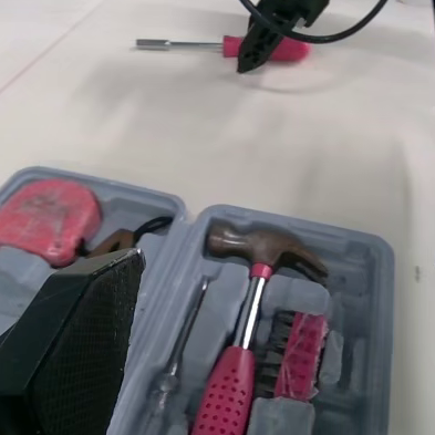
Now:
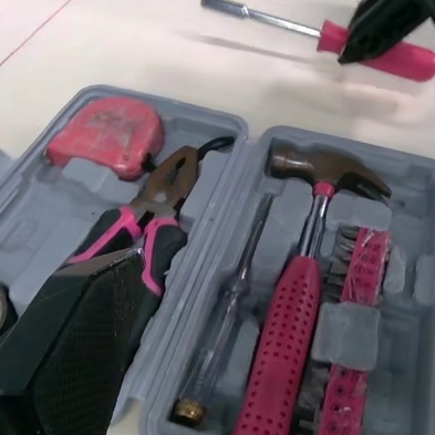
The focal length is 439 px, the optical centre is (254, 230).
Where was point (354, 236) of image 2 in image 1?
[290, 321]
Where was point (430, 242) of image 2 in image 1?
[368, 324]
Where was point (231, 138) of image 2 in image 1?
[169, 219]
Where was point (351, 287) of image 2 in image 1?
[285, 380]
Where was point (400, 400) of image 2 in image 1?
out of view
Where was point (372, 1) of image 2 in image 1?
moved
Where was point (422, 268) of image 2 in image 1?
[358, 354]
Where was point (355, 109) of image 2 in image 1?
[299, 180]
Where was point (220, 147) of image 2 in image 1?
[157, 228]
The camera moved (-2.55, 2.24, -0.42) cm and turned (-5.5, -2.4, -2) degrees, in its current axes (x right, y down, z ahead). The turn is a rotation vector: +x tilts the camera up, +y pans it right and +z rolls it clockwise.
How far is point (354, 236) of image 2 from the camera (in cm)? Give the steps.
Match in image 1: (290, 321)
Lens distortion: small
Without the rotation = (290, 321) rotated by (5.5, 2.4, 2) degrees = (305, 280)
Disparity in x = 305 − 354 = -49 px
Pixels from centre = 305 − 254 = 51 px
Depth = (focal length × move right − pixels from centre × move ahead) / disparity = (439 × (-2.55) − 51 × (-0.42)) / (-49) = (-1119.45 − (-21.42)) / (-49) = -1098.03 / (-49) = 22.4 cm
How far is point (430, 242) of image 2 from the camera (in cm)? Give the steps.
Match in image 1: (368, 324)
Lens distortion: small
Without the rotation = (368, 324) rotated by (5.5, 2.4, 2) degrees = (383, 286)
Disparity in x = 383 − 430 = -47 px
Pixels from centre = 383 − 254 = 129 px
Depth = (focal length × move right − pixels from centre × move ahead) / disparity = (439 × (-2.55) − 129 × (-0.42)) / (-47) = (-1119.45 − (-54.18)) / (-47) = -1065.27 / (-47) = 22.7 cm
